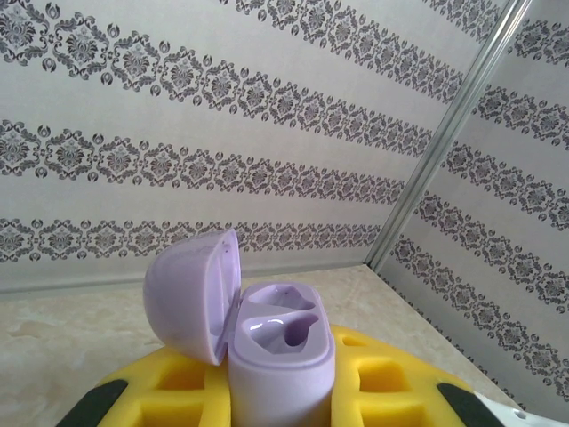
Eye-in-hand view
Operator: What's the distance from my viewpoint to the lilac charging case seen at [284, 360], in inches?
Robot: 2.4
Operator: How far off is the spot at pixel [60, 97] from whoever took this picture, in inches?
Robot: 16.2
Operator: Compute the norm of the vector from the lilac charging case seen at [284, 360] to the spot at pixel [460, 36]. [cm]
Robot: 83.9
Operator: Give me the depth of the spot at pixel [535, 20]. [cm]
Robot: 70.0
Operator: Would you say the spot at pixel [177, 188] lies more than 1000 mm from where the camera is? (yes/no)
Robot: no
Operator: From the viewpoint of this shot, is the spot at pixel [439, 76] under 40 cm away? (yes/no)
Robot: no
